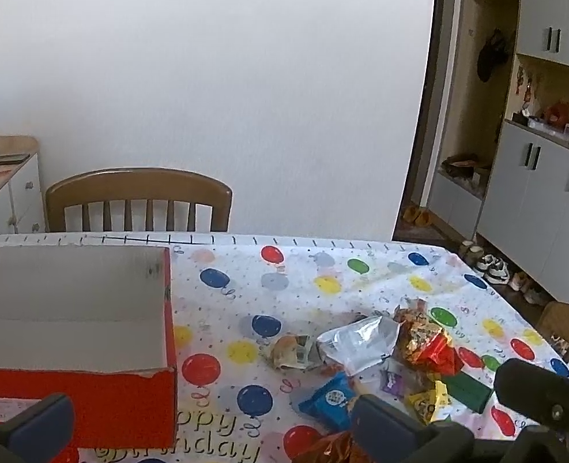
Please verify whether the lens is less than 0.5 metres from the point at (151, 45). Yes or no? no
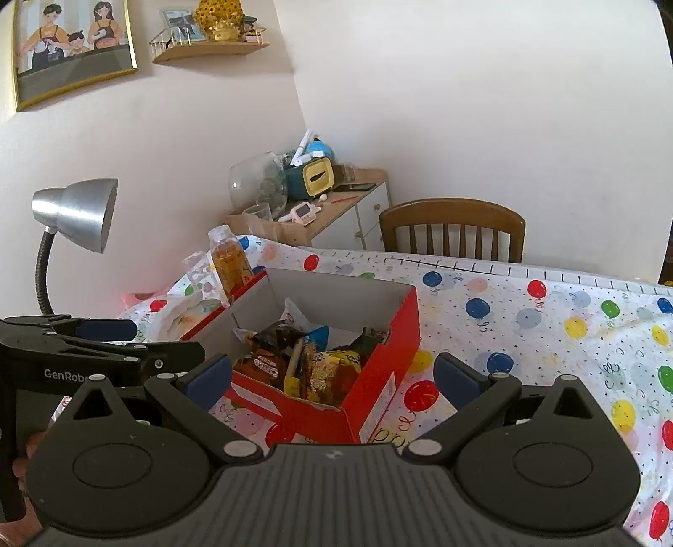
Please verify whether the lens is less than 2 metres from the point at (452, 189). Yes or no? yes
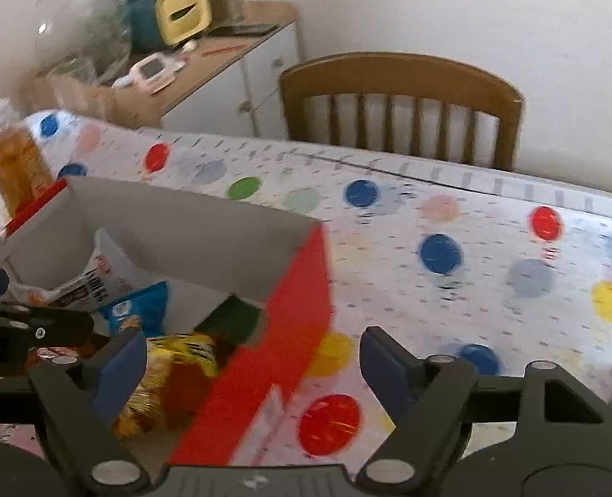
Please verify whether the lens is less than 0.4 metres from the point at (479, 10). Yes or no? no
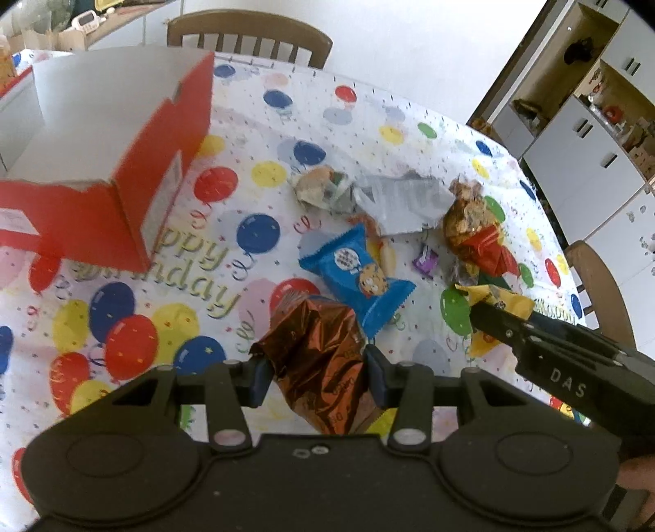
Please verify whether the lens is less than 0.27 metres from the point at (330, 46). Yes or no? no
